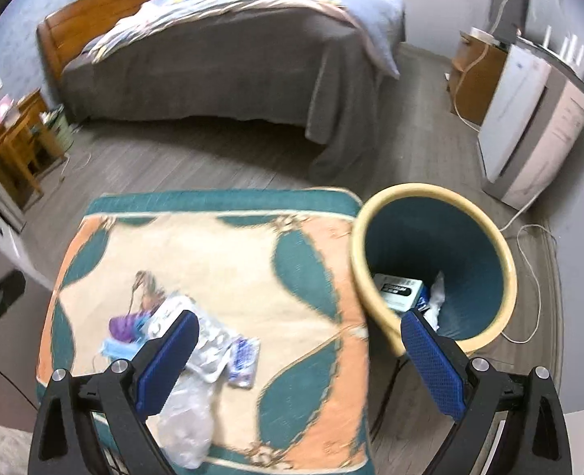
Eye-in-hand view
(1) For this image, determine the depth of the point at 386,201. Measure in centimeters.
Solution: Its depth is about 34.2 centimeters.
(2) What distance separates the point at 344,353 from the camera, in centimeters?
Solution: I'd say 24.6 centimeters.
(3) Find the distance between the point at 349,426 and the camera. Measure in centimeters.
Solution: Maybe 20.0 centimeters.
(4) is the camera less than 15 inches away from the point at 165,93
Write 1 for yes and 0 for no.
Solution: 0
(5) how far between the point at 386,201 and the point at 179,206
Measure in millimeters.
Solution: That's roughly 318 millimeters.
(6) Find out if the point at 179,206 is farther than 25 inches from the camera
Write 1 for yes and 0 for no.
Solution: 0
